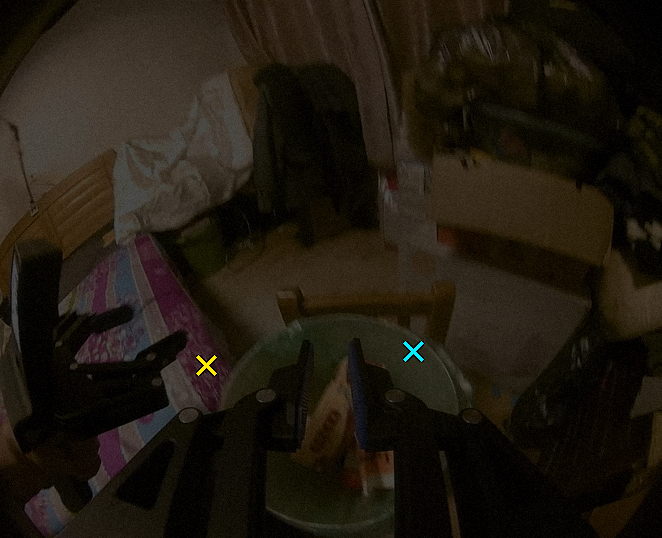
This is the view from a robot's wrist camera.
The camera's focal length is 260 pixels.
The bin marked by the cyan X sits 10.9 inches from the camera.
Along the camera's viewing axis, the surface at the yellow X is 12.7 inches out.
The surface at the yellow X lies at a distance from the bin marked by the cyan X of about 11.1 inches.
